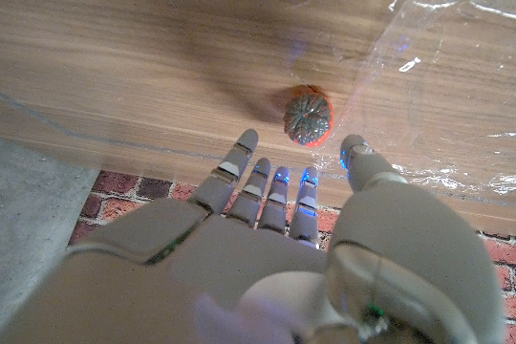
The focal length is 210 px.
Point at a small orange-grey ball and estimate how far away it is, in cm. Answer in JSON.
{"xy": [308, 115], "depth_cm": 16.3}
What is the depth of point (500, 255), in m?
0.63
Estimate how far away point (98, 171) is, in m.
0.58
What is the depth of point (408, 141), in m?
0.23
